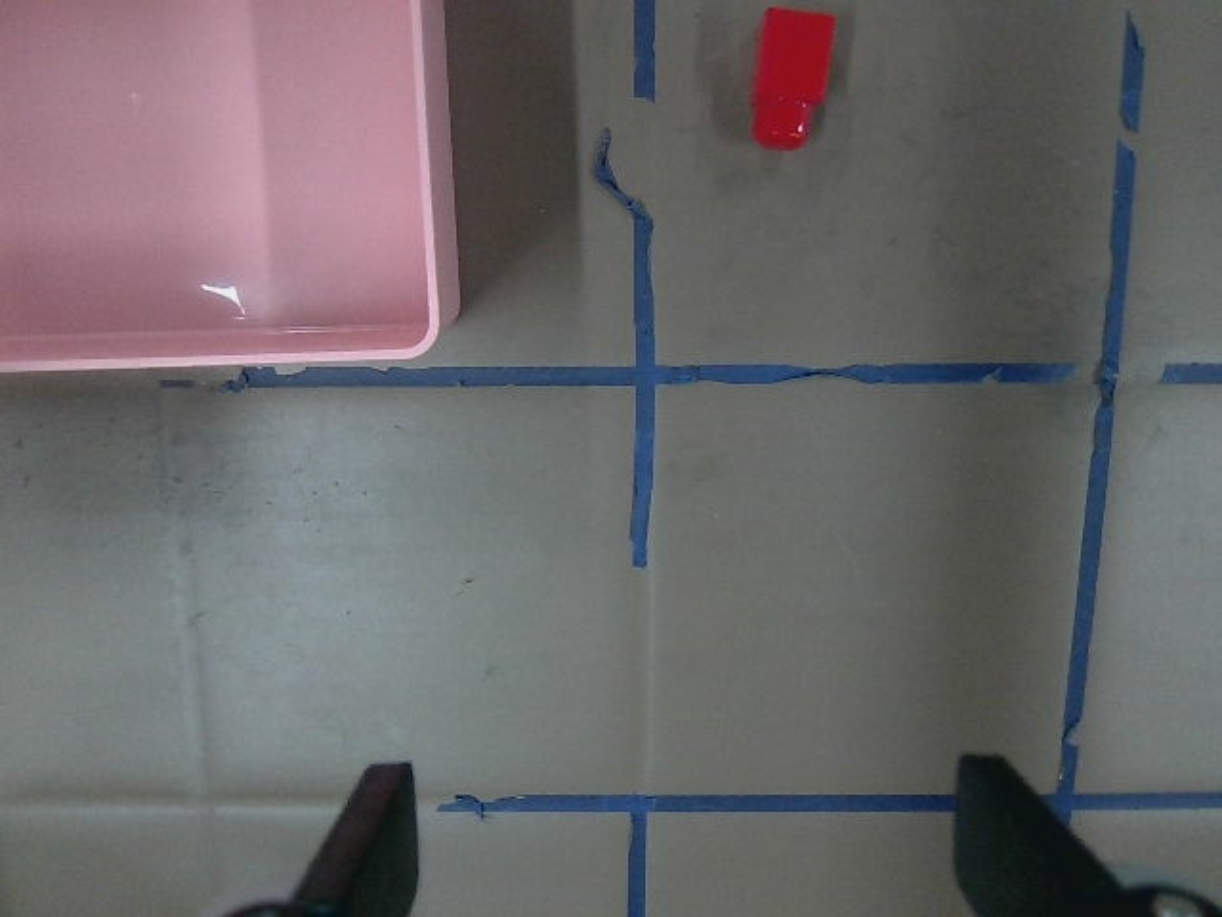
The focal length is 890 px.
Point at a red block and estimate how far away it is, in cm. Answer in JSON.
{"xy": [791, 73], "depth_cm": 40.0}
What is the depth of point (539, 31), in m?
0.43
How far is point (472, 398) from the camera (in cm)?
45.9
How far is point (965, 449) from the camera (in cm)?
46.2
